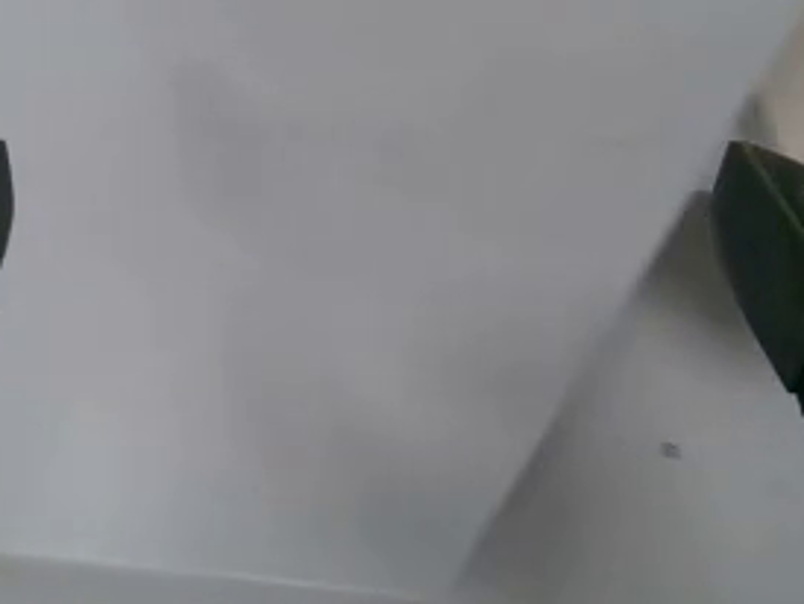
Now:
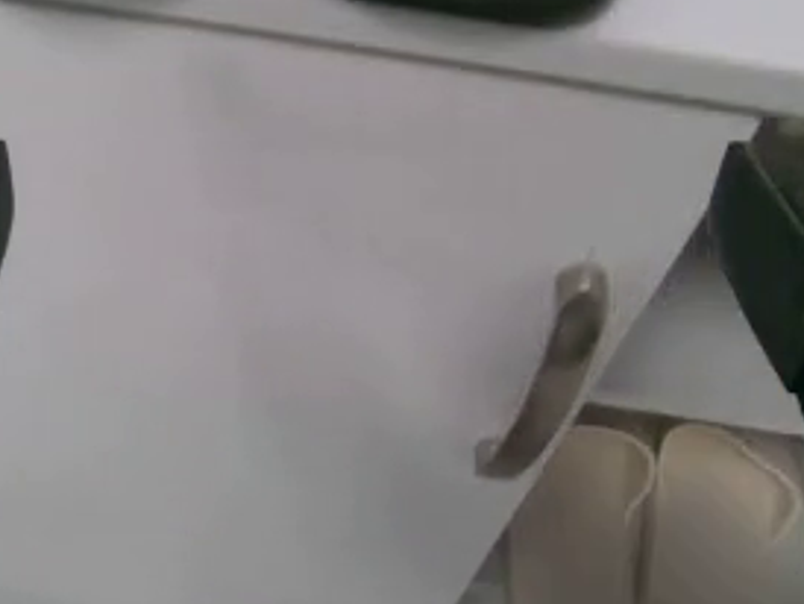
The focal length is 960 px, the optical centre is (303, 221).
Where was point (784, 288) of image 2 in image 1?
on the gripper
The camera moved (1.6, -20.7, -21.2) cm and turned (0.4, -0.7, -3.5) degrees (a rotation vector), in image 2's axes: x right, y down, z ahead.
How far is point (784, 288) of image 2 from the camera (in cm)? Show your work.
Same point in image 1: it moves with the camera, so can't triangulate
Estimated depth ≈ 11.0 cm
